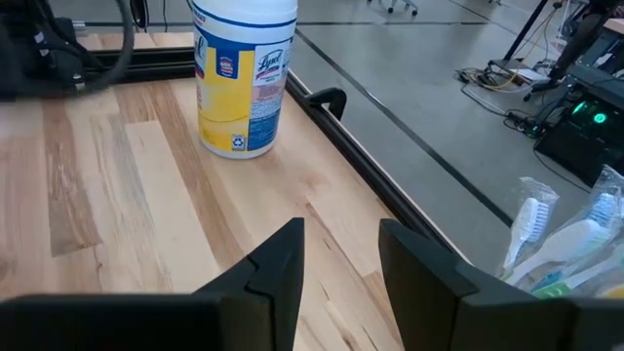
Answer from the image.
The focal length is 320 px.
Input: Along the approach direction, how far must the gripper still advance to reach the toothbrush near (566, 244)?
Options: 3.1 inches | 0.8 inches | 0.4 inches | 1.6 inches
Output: 3.1 inches
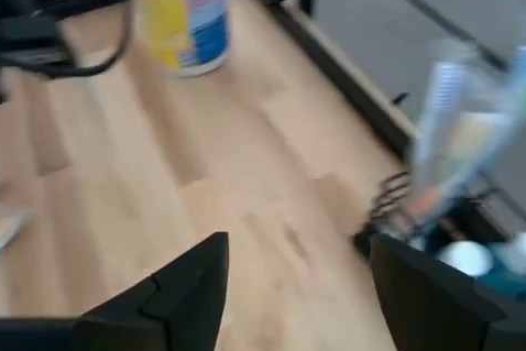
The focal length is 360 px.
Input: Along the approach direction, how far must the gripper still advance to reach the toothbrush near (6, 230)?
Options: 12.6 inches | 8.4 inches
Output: 8.4 inches
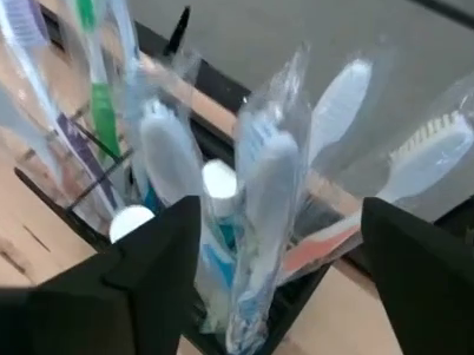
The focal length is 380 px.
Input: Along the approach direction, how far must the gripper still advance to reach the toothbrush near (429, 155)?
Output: 0.7 inches
